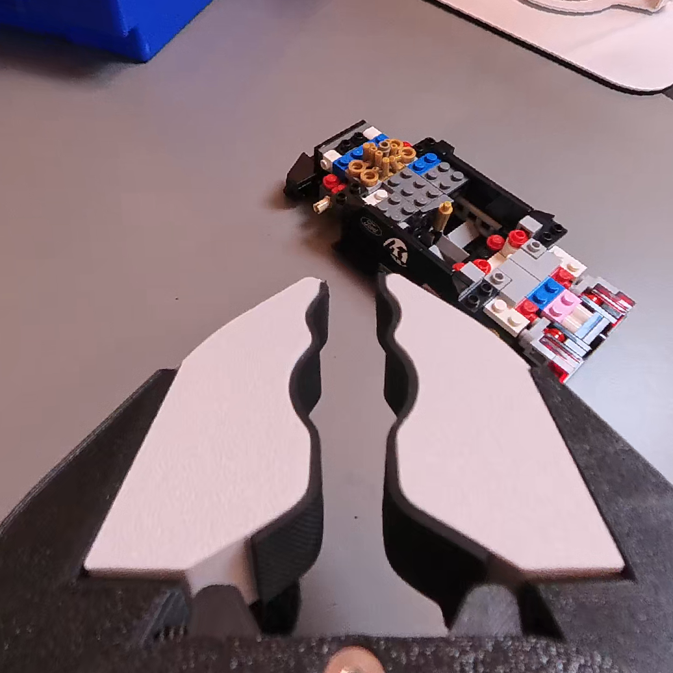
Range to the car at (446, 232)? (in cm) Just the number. 24.1
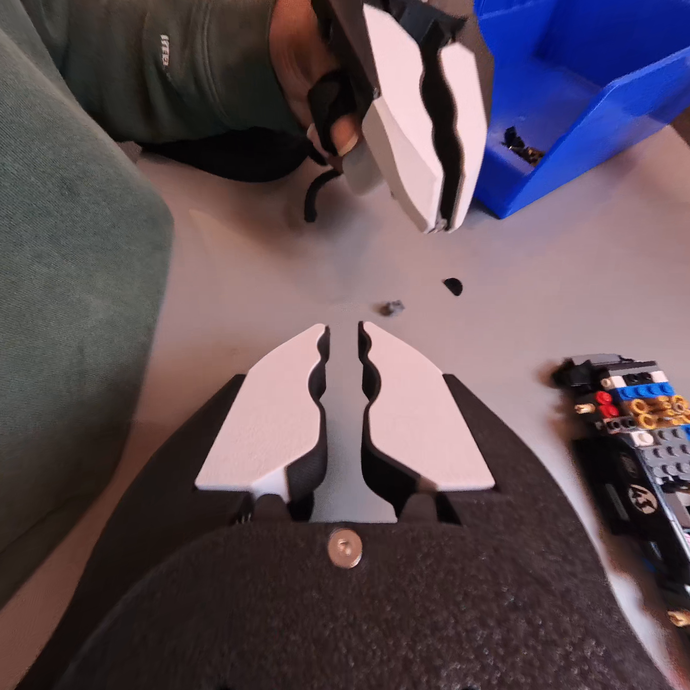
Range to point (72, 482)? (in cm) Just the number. 14.0
